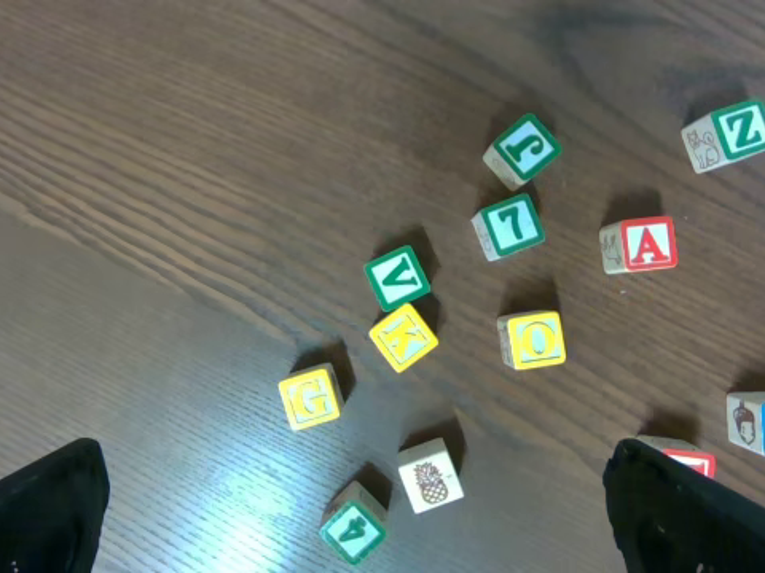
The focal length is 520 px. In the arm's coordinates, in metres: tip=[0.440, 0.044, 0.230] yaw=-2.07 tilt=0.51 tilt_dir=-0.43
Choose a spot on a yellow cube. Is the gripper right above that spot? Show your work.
Yellow cube: pixel (405, 341)
Going straight down, the gripper lands at: (364, 358)
Gap right in the image ≈ 0.024 m
Gap up in the image ≈ 0.013 m
Image right, in the arm's axes = (cos(yaw), sin(yaw)) = (cos(-2.07), sin(-2.07)) = (-0.479, -0.878)
Image up, in the arm's axes = (-sin(yaw), cos(yaw)) = (0.878, -0.479)
Move = gap right × image right + gap up × image up = 0.024 × (-0.479, -0.878) + 0.013 × (0.878, -0.479) = (0.000, -0.027) m
Goal = tip + move = (0.440, 0.044) + (0.000, -0.027) = (0.440, 0.017) m
Length of the move = √(0.000² + (-0.027)²) = 0.027 m
Lined up (within 0.02 m)? 0.027 ≥ 0.02, so no
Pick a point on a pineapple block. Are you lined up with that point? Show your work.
Pineapple block: pixel (427, 470)
Going straight down, the gripper lands at: (364, 358)
Gap right in the image ≈ 0.038 m
Gap up in the image ≈ -0.061 m
Image right, in the arm's axes = (cos(yaw), sin(yaw)) = (cos(-2.07), sin(-2.07)) = (-0.479, -0.878)
Image up, in the arm's axes = (-sin(yaw), cos(yaw)) = (0.878, -0.479)
Move = gap right × image right + gap up × image up = 0.038 × (-0.479, -0.878) + (-0.061) × (0.878, -0.479) = (-0.072, -0.004) m
Goal = tip + move = (0.440, 0.044) + (-0.072, -0.004) = (0.368, 0.040) m
Length of the move = √((-0.072)² + (-0.004)²) = 0.072 m
Lined up (within 0.02 m)? 0.072 ≥ 0.02, so no
